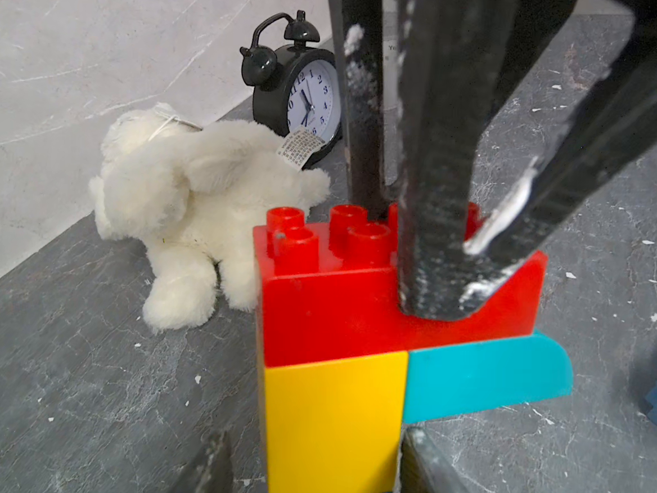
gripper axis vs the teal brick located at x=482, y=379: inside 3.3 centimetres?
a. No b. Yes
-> a
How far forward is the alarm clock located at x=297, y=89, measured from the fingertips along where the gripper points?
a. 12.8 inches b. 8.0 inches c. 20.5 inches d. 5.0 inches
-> a
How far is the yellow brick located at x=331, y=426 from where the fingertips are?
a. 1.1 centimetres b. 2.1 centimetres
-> b
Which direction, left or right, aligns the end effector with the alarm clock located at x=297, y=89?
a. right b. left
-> b
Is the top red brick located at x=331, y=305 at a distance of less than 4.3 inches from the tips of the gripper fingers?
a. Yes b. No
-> a
